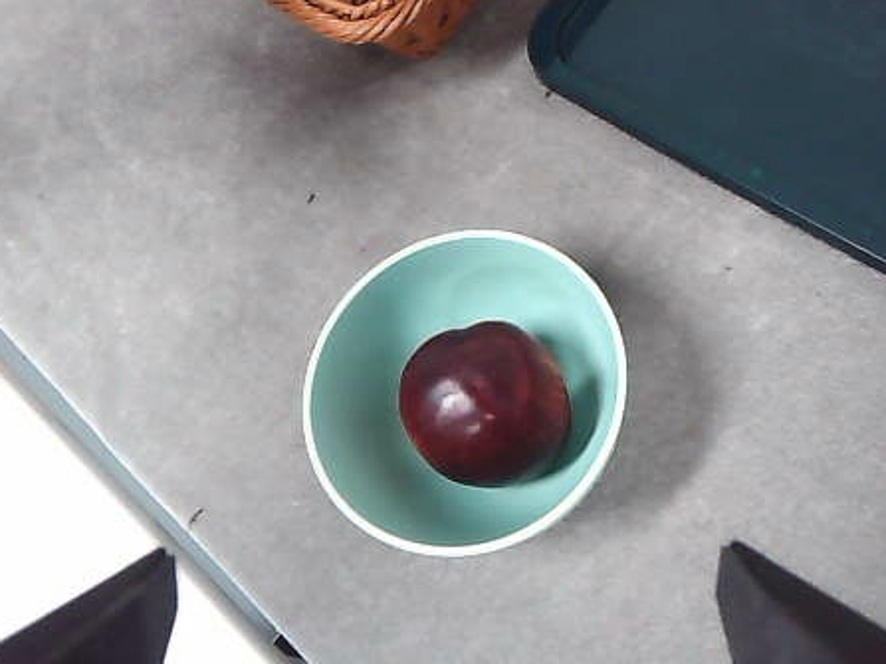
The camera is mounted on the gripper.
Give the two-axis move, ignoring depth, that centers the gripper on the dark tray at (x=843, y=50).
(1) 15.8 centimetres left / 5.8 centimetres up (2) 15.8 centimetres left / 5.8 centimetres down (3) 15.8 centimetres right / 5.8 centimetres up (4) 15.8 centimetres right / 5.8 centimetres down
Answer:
3
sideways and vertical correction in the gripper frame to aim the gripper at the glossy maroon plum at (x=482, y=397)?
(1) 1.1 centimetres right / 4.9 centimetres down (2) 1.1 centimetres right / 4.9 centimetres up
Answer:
1
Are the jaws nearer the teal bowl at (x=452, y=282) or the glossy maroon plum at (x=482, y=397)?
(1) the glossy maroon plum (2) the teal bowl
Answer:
1
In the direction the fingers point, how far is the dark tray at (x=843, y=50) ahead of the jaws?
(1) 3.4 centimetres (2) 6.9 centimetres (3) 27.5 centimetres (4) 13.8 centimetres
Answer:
3
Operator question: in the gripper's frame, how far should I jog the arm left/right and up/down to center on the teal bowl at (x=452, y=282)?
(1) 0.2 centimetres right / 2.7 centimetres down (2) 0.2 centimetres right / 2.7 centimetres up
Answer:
1
